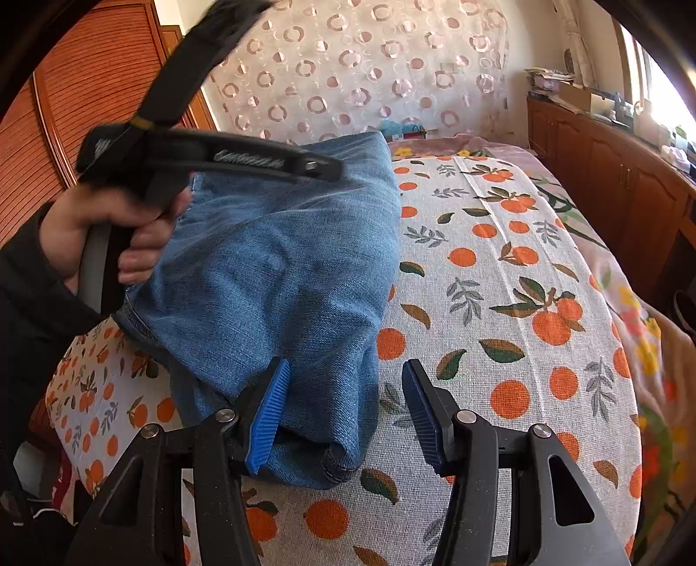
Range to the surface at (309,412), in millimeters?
About 107 millimeters.
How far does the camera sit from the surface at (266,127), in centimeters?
About 171.3 centimeters.
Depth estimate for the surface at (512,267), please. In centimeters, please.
About 15.8 centimeters.
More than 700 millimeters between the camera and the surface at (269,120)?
Yes.
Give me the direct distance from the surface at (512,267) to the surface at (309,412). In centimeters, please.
About 15.6 centimeters.
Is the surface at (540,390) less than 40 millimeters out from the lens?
No.
